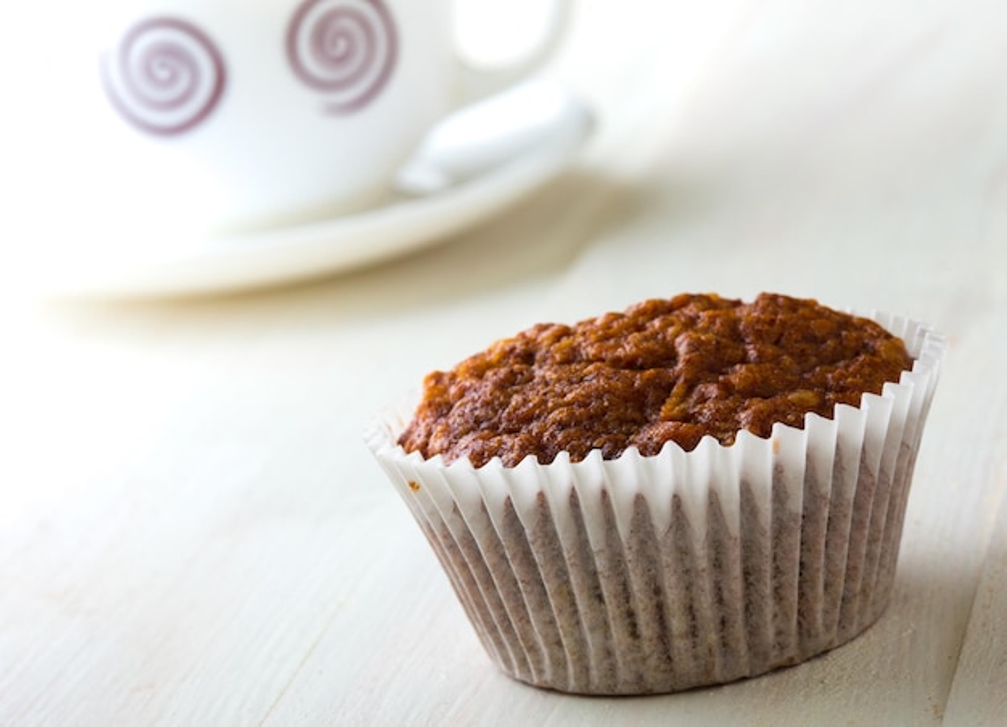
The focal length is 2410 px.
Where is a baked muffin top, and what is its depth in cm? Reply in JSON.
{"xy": [655, 380], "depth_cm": 33.7}
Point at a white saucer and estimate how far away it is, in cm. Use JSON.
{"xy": [391, 229], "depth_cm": 46.8}
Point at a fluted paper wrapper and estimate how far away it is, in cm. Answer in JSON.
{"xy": [676, 546], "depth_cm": 32.8}
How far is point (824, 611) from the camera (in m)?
0.335
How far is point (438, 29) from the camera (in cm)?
48.8
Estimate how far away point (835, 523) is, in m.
0.333
